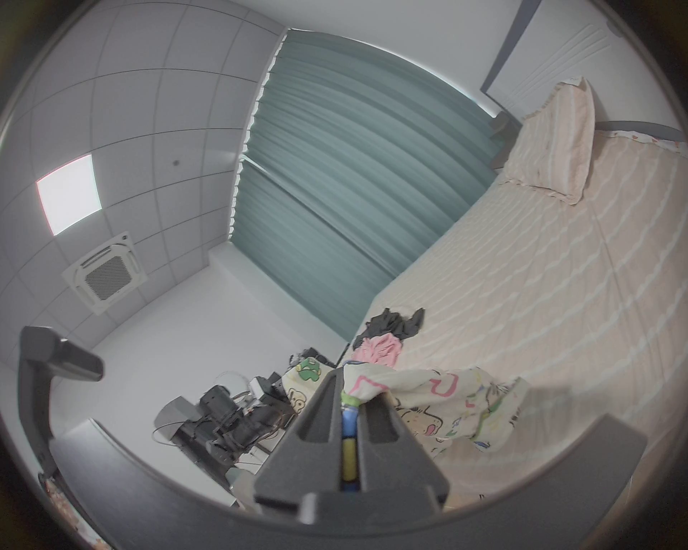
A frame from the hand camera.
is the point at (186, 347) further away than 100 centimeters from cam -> yes
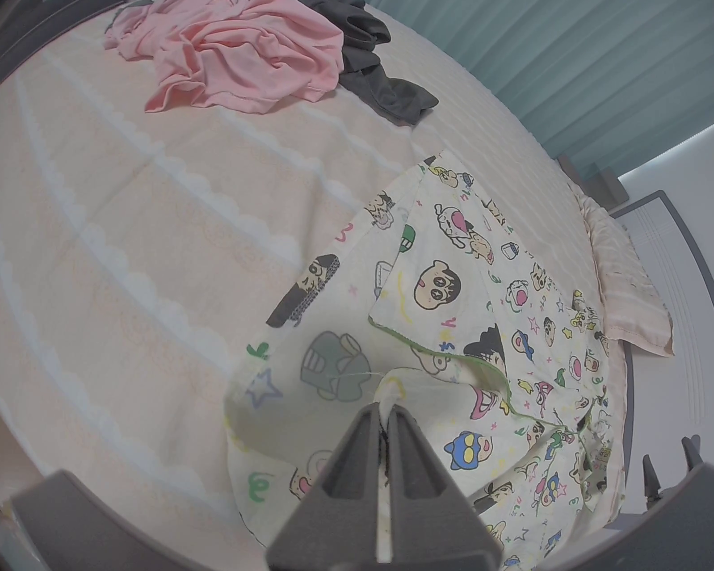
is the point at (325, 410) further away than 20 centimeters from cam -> no
